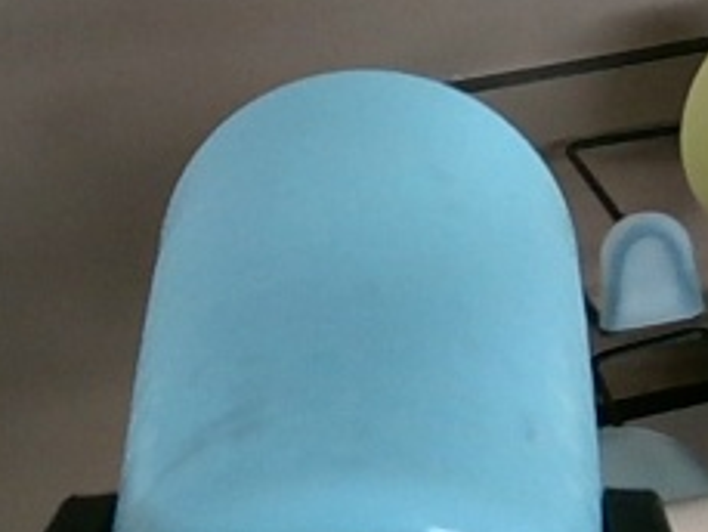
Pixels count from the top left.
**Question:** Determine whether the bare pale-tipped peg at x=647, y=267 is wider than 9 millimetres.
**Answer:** Yes

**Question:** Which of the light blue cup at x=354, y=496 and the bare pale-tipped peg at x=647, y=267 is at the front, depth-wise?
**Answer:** The light blue cup

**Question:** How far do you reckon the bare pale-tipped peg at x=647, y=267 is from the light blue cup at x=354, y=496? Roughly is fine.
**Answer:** 14 centimetres

